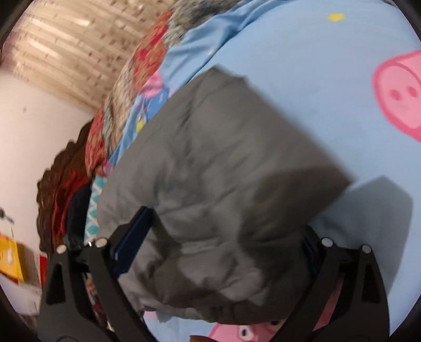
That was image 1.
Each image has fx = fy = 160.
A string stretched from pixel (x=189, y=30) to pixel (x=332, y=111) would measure forty-two centimetres.
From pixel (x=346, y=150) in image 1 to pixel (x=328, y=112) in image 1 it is three centimetres.
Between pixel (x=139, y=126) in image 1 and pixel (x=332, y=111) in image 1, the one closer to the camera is pixel (x=332, y=111) in image 1.
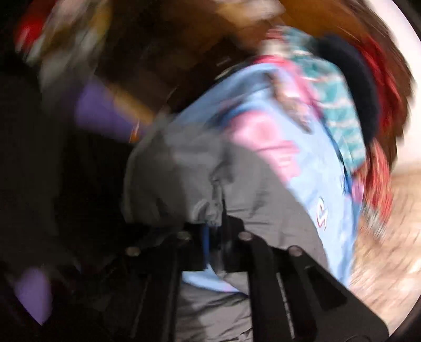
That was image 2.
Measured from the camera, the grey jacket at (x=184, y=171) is twelve centimetres away.
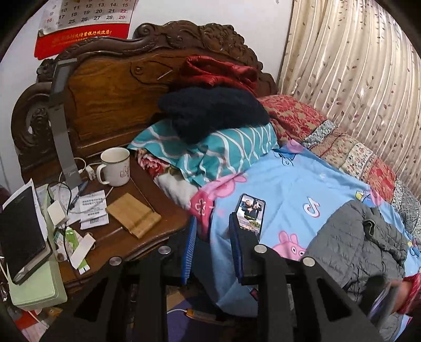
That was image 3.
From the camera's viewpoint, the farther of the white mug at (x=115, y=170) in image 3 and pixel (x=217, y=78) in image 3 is pixel (x=217, y=78) in image 3.
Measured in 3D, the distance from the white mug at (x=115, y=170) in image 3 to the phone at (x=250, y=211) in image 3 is thirty-eight centimetres.
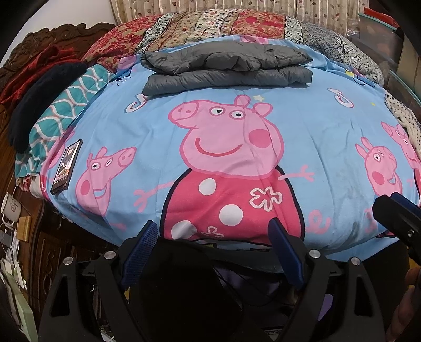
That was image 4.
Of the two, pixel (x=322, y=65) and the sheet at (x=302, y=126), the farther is pixel (x=322, y=65).
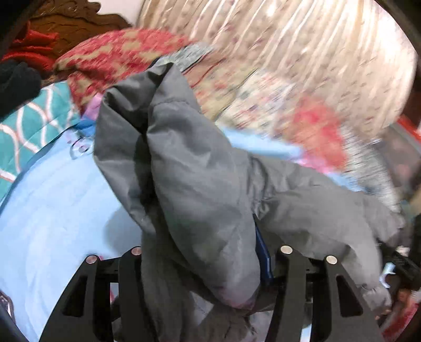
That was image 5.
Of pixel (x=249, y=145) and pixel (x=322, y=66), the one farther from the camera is pixel (x=322, y=66).
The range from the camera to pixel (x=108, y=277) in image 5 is six centimetres.
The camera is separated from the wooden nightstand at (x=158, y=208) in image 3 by thirty-nine centimetres.
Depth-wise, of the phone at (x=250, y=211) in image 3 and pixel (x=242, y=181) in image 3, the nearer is the phone at (x=250, y=211) in image 3.
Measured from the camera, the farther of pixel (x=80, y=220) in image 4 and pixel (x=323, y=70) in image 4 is pixel (x=323, y=70) in image 4.
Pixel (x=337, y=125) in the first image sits nine centimetres from the camera.
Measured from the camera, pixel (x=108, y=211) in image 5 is twenty-one centimetres away.
